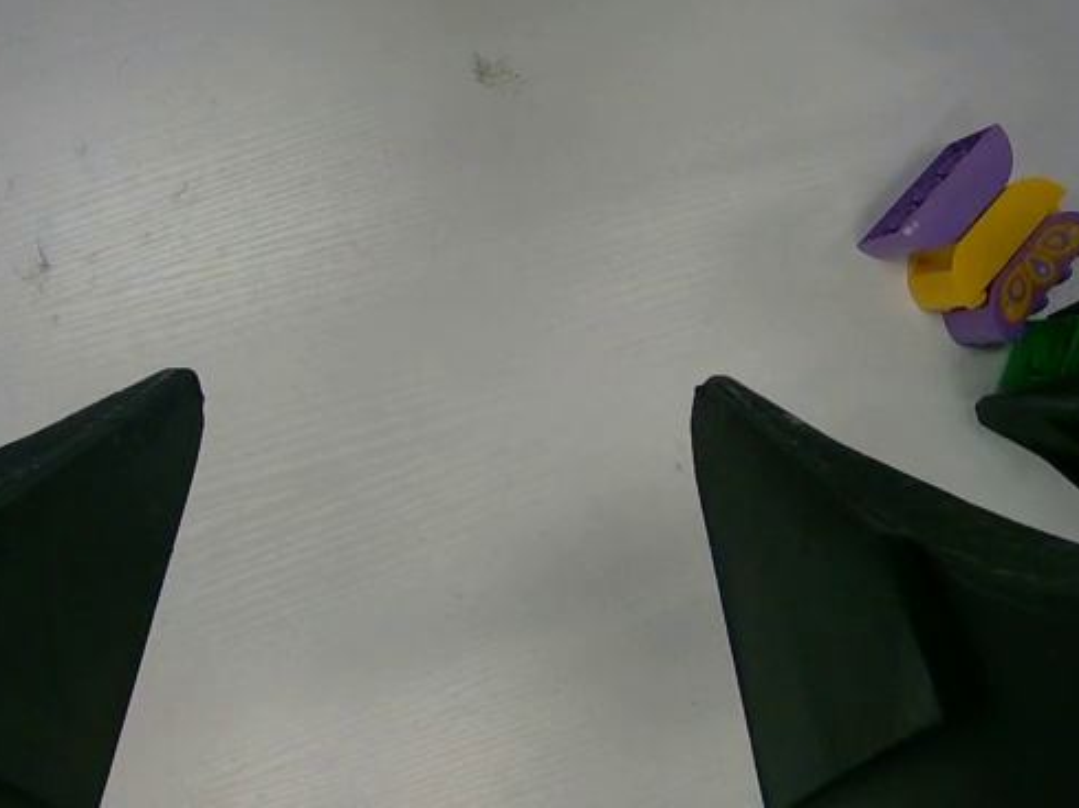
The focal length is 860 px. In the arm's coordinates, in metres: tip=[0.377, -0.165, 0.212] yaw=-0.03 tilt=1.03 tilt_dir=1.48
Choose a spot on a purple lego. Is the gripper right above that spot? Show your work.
Purple lego: at (967, 175)
Going straight down, the gripper lands at: (408, 405)
Gap right in the picture ≈ 0.221 m
Gap up in the picture ≈ 0.092 m
Picture right, in the arm's axes = (cos(yaw), sin(yaw)) = (cos(-0.03), sin(-0.03)) = (1.000, -0.030)
Picture up, in the arm's axes = (-sin(yaw), cos(yaw)) = (0.030, 1.000)
Move = gap right × picture right + gap up × picture up = 0.221 × (1.000, -0.030) + 0.092 × (0.030, 1.000) = (0.224, 0.085) m
New position = tip + move = (0.377, -0.165) + (0.224, 0.085) = (0.601, -0.080) m
Distance to move = √(0.224² + 0.085²) = 0.240 m
Lined up (within 0.02 m)? 0.240 ≥ 0.02, so no
